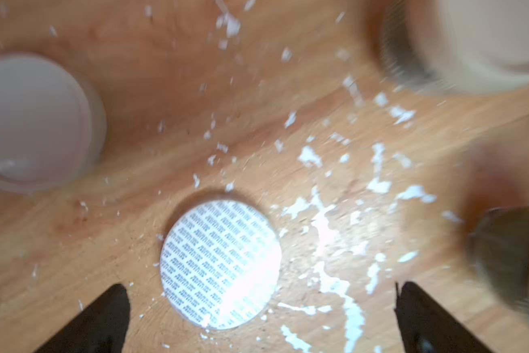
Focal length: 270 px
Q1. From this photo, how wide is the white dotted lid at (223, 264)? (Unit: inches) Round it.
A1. 3

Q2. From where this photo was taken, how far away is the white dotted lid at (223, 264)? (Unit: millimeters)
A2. 190

